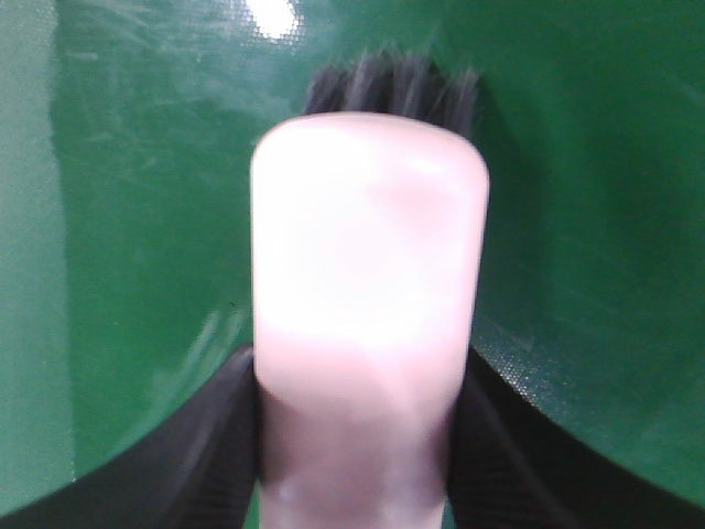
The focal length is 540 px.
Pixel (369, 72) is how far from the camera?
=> It's roughly 12.4 centimetres from the lens.
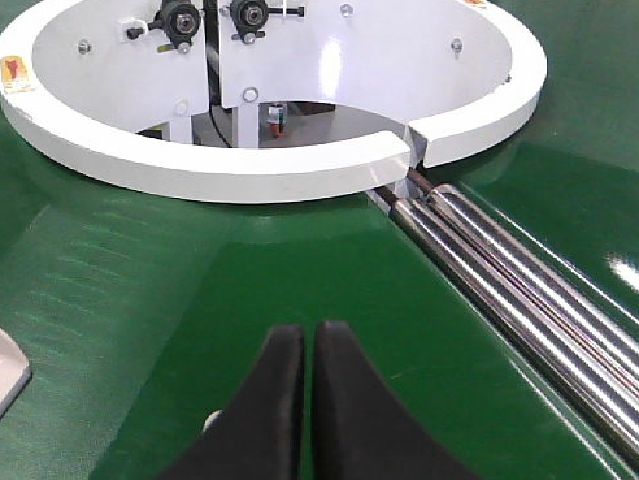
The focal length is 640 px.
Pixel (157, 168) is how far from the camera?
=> It's roughly 54.6 centimetres from the lens.
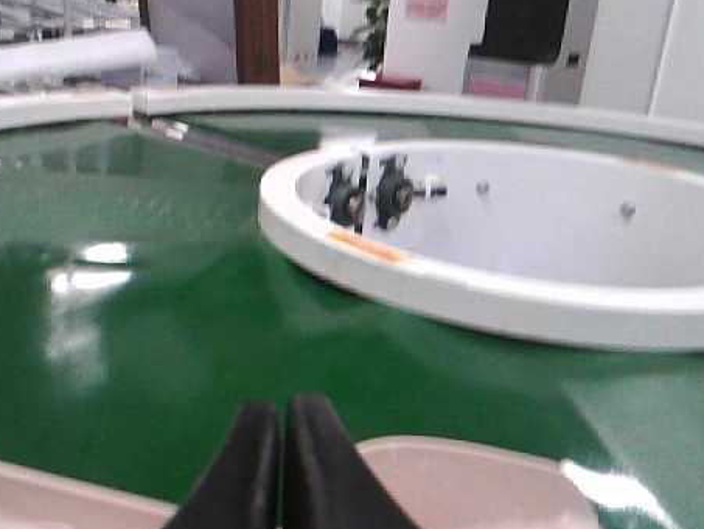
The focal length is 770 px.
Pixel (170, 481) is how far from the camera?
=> It's roughly 39.7 centimetres from the lens.
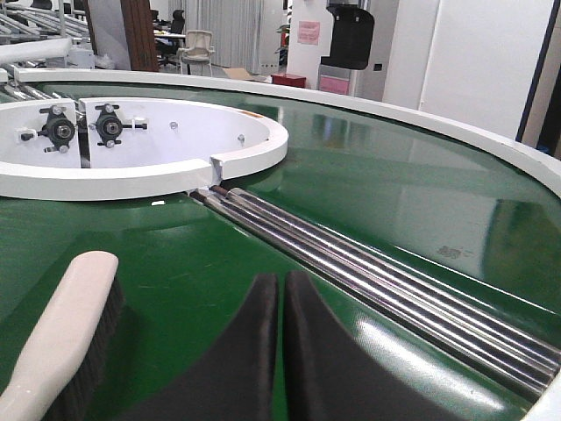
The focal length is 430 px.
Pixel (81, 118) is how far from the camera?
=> It's roughly 103.2 centimetres from the lens.
